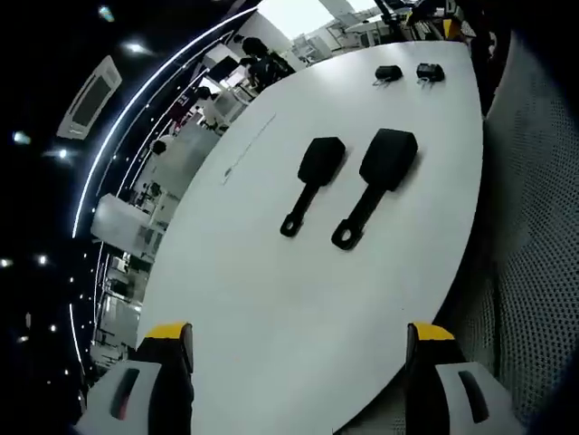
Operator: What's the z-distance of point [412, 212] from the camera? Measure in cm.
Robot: Around 17.8 centimetres.
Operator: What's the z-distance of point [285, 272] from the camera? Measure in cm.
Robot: Around 25.0 centimetres.
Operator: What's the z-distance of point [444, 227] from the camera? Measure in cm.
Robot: Around 14.9 centimetres.
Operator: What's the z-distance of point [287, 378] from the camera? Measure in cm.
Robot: Around 17.4 centimetres.
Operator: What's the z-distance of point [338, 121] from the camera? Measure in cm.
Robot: Around 34.0 centimetres.
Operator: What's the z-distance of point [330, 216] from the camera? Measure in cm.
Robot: Around 24.6 centimetres.
